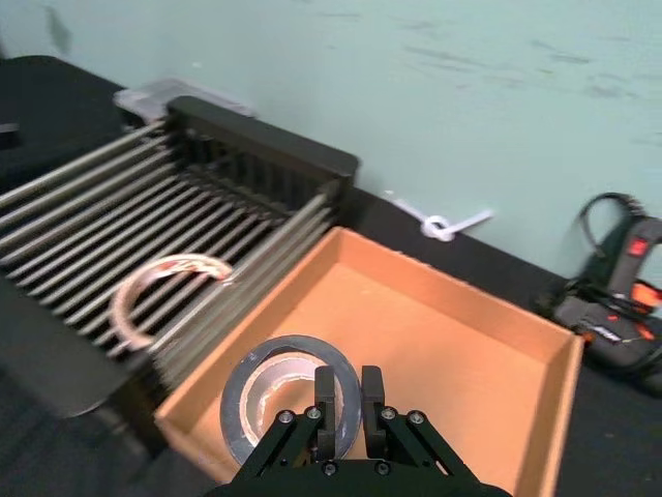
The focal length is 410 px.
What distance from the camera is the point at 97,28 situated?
23.41 inches

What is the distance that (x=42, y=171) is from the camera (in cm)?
45.6

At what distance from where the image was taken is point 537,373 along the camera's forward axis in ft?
0.98

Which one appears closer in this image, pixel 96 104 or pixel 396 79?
pixel 396 79

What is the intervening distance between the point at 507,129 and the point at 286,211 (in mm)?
205

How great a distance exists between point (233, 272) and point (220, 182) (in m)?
0.20

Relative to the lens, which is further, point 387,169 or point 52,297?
point 387,169

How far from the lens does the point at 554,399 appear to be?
0.834ft

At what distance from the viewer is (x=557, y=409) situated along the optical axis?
244mm

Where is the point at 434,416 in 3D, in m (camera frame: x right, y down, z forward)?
(0.068, 0.109, 0.272)

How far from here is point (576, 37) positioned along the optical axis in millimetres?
267

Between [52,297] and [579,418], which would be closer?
[579,418]

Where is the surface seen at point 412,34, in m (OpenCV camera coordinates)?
(0.064, -0.180, 0.330)

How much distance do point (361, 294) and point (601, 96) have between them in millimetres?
225

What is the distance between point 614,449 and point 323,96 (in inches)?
15.04

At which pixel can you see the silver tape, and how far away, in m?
(281,402), 0.273 m

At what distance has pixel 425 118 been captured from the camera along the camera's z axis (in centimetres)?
36.4

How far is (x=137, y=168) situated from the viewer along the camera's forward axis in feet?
1.28

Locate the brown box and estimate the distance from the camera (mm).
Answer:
(434,342), 315 mm
